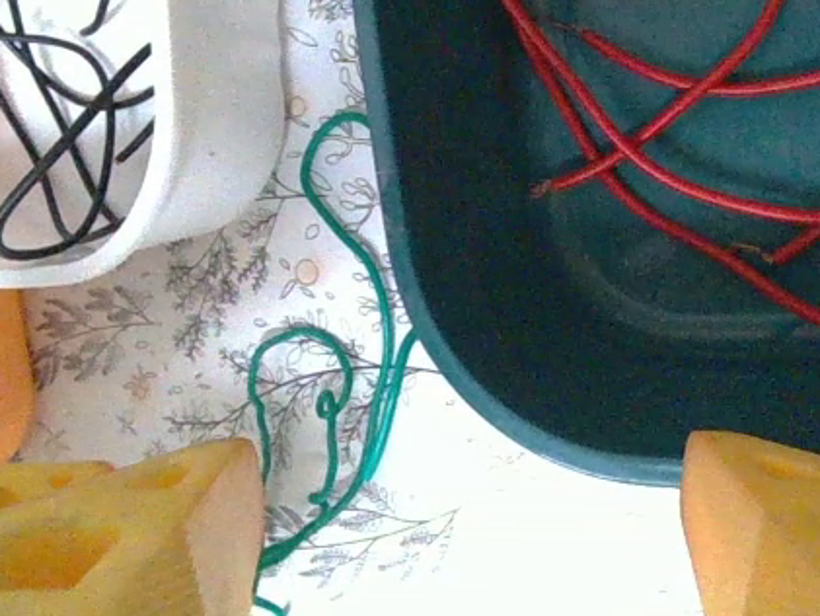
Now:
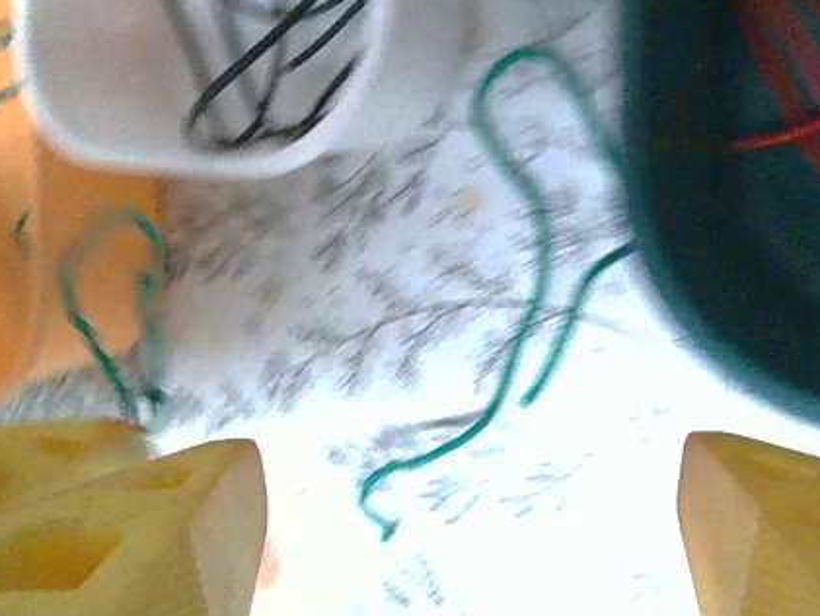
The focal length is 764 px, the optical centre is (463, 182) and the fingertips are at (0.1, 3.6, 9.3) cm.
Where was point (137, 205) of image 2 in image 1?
out of view
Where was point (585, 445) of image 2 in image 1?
[451, 500]
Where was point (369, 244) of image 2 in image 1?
[227, 323]
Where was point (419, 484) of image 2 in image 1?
[303, 562]
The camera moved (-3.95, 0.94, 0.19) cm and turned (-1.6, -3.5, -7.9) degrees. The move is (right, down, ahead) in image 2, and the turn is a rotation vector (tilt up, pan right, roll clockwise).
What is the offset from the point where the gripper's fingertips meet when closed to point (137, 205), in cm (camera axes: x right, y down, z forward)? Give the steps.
Same point in image 1: out of view, so can't triangulate
Estimated depth: about 31.6 cm
Right of the camera = (x - centre x) * depth / focal length = (137 - 463) * 31.6 / 764 = -13.5 cm
Down from the camera = (y - centre y) * depth / focal length = (205 - 182) * 31.6 / 764 = 1.0 cm
Offset = (right, down, depth) - fingertips = (-13.5, 1.0, 31.6) - (0.1, 3.6, 9.3) = (-13.6, -2.6, 22.3) cm
If I closed now, would that point be between the fingertips? no
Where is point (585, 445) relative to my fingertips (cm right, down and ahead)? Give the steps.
Same point in image 1: (451, 500)
Lens distortion: small
Without the rotation = (451, 500) rotated by (1.6, 3.5, 7.9) degrees = (456, 474)
Shift in x = 456 - 585 = -129 px
Pixels from centre = 456 - 463 = -7 px
Depth = (focal length * move right - pixels from centre * move ahead) / shift = (764 * (-3.95) - (-7) * 0.19) / (-129) = (-3017.8 - (-1.33)) / (-129) = -3016.47 / (-129) = 23.4 cm
Right of the camera = (x - centre x) * depth / focal length = (585 - 463) * 23.4 / 764 = 3.7 cm
Down from the camera = (y - centre y) * depth / focal length = (445 - 182) * 23.4 / 764 = 8.1 cm
Offset = (right, down, depth) - fingertips = (3.7, 8.1, 23.4) - (0.1, 3.6, 9.3) = (3.6, 4.5, 14.1) cm
If I closed now, would that point be between the fingertips? no
